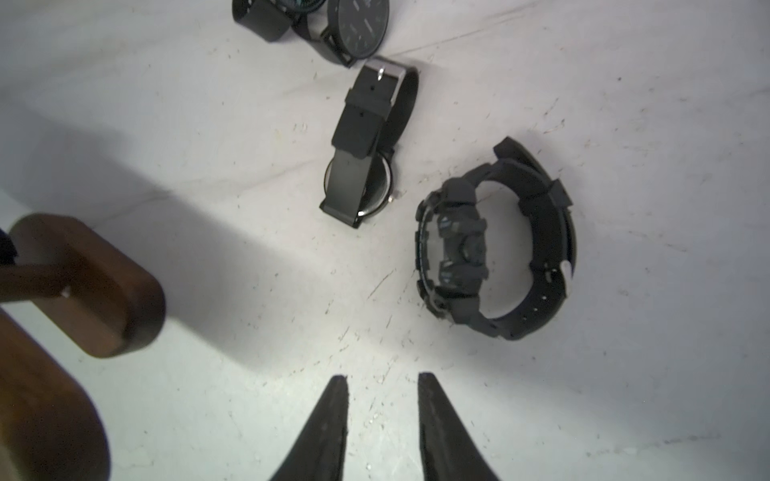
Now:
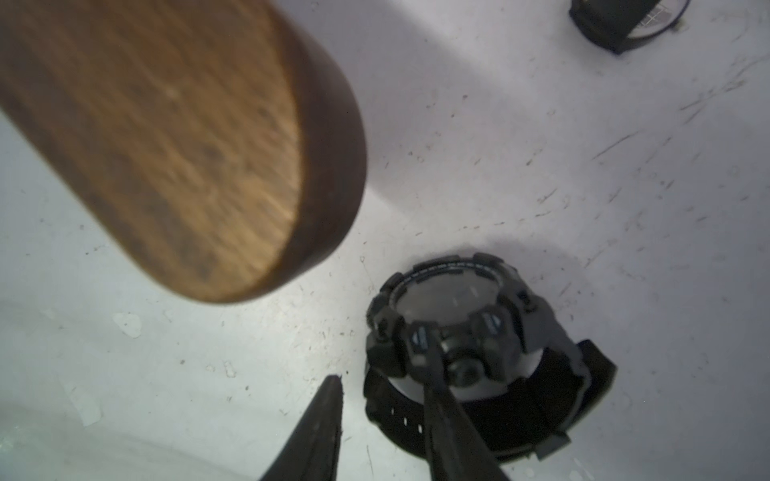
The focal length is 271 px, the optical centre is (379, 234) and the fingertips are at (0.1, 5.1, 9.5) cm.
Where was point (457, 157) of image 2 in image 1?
[279, 319]
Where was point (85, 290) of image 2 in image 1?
out of view
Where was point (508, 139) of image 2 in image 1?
[309, 298]
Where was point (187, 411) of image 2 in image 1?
out of view
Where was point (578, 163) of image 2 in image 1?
[359, 304]
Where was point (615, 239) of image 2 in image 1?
[397, 355]
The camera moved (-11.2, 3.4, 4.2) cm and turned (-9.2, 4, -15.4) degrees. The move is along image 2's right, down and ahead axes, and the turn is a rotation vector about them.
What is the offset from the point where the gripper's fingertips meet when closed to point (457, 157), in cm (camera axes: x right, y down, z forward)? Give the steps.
Same point in image 1: (279, 319)
Lens distortion: small
Corrected for the turn = (279, 319) rotated by (9.2, -4, 15.4) degrees = (247, 244)
Parallax in x = 247 - 457 = -210 px
Pixels from centre = 247 - 379 = -132 px
Depth = (focal length · move right - pixels from centre · move ahead) / parallax = (271 · (-11.2) - (-132) · 4.2) / (-210) = (-3035.2 - (-554.4)) / (-210) = -2480.8 / (-210) = 11.8 cm
Right of the camera ≈ 3.4 cm
Down from the camera ≈ -3.2 cm
Offset = (right, down, depth) - fingertips = (3.4, -3.2, 11.8) - (0.1, 5.1, 9.5) = (3.3, -8.3, 2.3) cm
Is that point where the fingertips would close? no
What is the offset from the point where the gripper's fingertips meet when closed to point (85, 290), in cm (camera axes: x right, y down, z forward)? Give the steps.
Same point in image 1: out of view, so can't triangulate
Depth by eye ≈ 13.7 cm
Right of the camera ≈ -15.0 cm
Down from the camera ≈ 2.6 cm
Offset = (right, down, depth) - fingertips = (-15.0, 2.6, 13.7) - (0.1, 5.1, 9.5) = (-15.1, -2.5, 4.2) cm
Is that point where the fingertips would close? no
